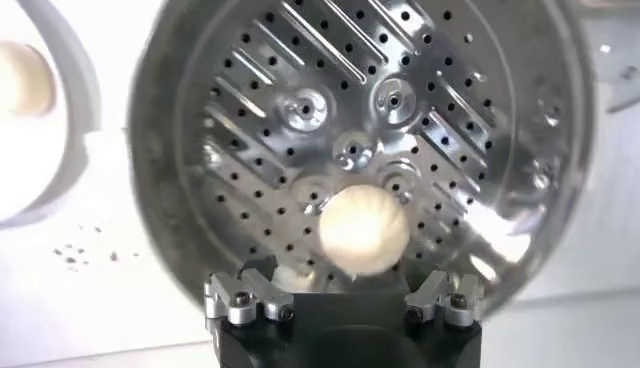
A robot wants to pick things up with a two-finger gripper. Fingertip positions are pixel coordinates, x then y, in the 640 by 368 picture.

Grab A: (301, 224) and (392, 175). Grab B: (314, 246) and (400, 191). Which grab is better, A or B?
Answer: B

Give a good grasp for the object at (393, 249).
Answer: [[312, 245], [410, 204]]

